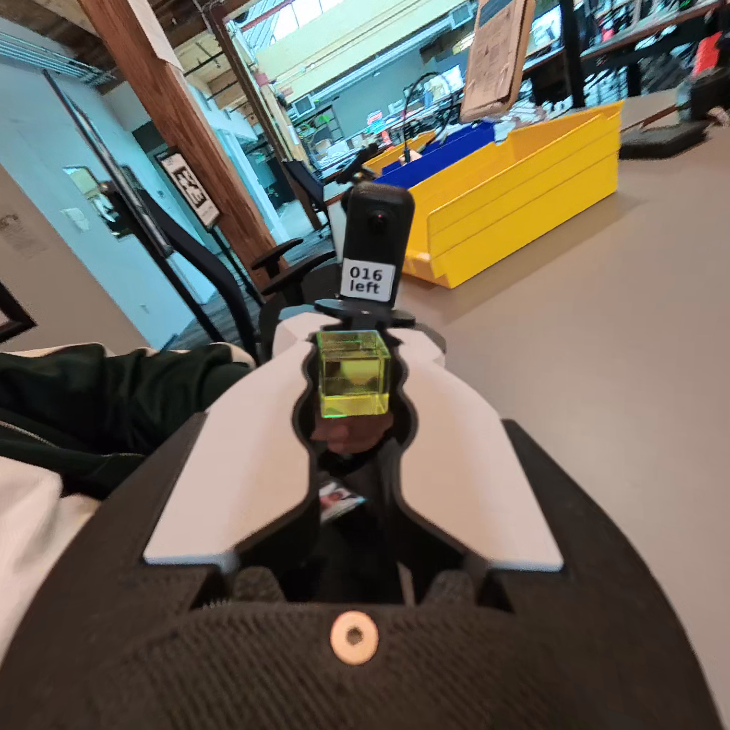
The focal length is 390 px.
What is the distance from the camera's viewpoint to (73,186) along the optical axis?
3.88 meters

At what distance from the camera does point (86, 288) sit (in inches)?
141.26

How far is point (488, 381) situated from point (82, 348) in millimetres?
434

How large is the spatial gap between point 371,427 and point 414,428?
17.4 cm

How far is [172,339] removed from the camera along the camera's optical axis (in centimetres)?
443.3

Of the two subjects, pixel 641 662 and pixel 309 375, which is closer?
pixel 641 662

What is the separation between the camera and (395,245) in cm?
27.3

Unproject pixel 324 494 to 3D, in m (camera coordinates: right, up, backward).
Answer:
(-0.031, -0.099, -0.291)

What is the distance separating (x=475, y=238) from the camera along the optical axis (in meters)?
0.48

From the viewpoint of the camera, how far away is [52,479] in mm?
283

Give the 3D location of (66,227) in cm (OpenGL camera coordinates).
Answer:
(-277.4, 127.3, -355.6)

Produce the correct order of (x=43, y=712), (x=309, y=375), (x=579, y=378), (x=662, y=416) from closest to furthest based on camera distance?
(x=43, y=712), (x=309, y=375), (x=662, y=416), (x=579, y=378)

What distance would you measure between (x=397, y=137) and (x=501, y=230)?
4.00 meters

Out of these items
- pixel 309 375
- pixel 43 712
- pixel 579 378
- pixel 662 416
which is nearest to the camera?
pixel 43 712

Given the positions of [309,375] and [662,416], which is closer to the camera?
[309,375]

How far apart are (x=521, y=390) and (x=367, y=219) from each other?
17.2 centimetres

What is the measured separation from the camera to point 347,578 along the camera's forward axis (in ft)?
0.76

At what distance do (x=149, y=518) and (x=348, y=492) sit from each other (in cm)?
22.6

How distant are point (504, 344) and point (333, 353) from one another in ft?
0.87

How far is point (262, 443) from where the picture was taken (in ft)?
0.28

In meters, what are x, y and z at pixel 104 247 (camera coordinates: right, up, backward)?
(-2.684, 1.198, -3.946)

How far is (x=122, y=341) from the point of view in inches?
149.23
